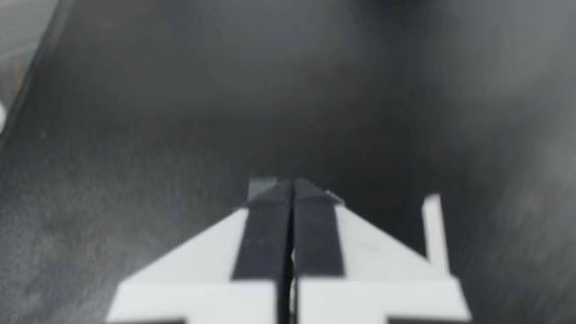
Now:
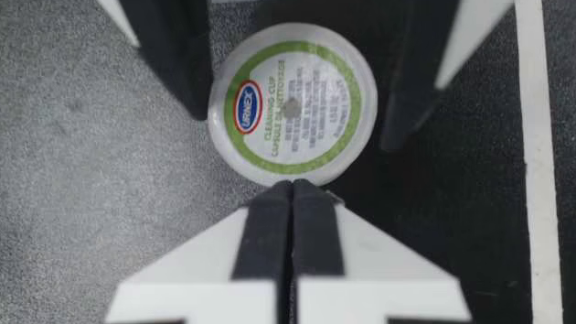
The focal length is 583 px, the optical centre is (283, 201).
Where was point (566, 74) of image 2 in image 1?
[453, 240]
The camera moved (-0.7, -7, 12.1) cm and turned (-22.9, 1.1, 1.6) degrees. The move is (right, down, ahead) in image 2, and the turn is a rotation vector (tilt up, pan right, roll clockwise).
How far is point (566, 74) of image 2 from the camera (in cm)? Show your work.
In image 1: (453, 240)
Lens distortion: small
Corrected for the turn = (453, 240) rotated by (22.9, -1.1, -1.6) degrees = (448, -5)
Shift in x = 448 - 566 = -118 px
Pixels from centre = 448 - 283 = 165 px
Depth = (focal length · move right - pixels from centre · move ahead) / shift = (583 · (-0.7) - 165 · 12.1) / (-118) = (-408.1 - 1996.5) / (-118) = -2404.6 / (-118) = 20.4 cm
